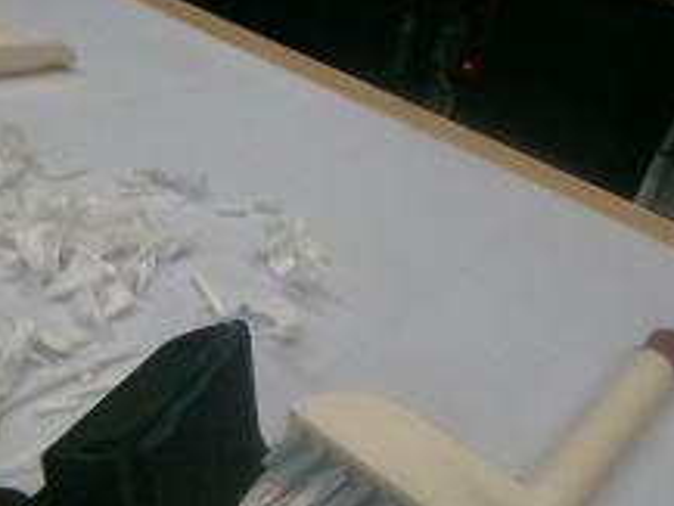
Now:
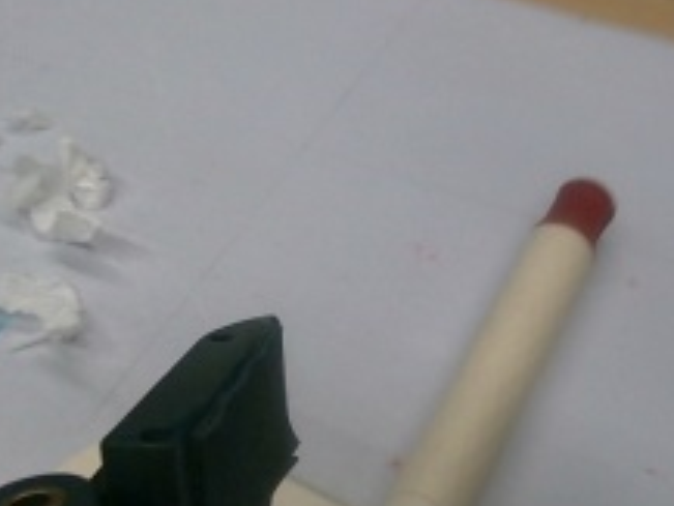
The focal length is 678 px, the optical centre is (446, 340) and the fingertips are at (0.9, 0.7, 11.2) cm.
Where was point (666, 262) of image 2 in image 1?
out of view
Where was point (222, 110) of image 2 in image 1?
[402, 235]
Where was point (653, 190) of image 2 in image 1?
out of view
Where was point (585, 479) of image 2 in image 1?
out of view
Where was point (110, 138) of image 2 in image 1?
[322, 230]
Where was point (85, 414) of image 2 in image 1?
[294, 389]
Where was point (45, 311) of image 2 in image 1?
[276, 317]
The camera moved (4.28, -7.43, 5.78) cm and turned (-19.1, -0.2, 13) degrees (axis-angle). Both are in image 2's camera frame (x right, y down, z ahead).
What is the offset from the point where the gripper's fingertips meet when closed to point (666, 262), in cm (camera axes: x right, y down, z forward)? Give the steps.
Same point in image 1: out of view, so can't triangulate
Estimated depth ≈ 24.5 cm
Right of the camera = (x − centre x) × depth / focal length = (666 − 446) × 24.5 / 678 = 7.9 cm
Down from the camera = (y − centre y) × depth / focal length = (262 − 340) × 24.5 / 678 = -2.8 cm
From the fingertips = (right, down, depth) − fingertips = (7.9, -2.8, 24.5) − (0.9, 0.7, 11.2) = (7.0, -3.5, 13.3) cm
Between the fingers? no
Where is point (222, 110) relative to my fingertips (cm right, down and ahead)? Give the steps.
Same point in image 1: (402, 235)
Lens distortion: small
Corrected for the turn = (402, 235) rotated by (19.1, 0.2, -13) degrees = (347, -2)
Parallax in x = 347 − 222 = 125 px
Pixels from centre = 347 − 446 = -99 px
Depth = (focal length × move right − pixels from centre × move ahead) / parallax = (678 × 4.28 − (-99) × 5.78) / 125 = (2901.84 − (-572.22)) / 125 = 3474.06 / 125 = 27.8 cm
Right of the camera = (x − centre x) × depth / focal length = (222 − 446) × 27.8 / 678 = -9.2 cm
Down from the camera = (y − centre y) × depth / focal length = (110 − 340) × 27.8 / 678 = -9.4 cm
From the fingertips = (right, down, depth) − fingertips = (-9.2, -9.4, 27.8) − (0.9, 0.7, 11.2) = (-10.1, -10.1, 16.6) cm
Between the fingers? no
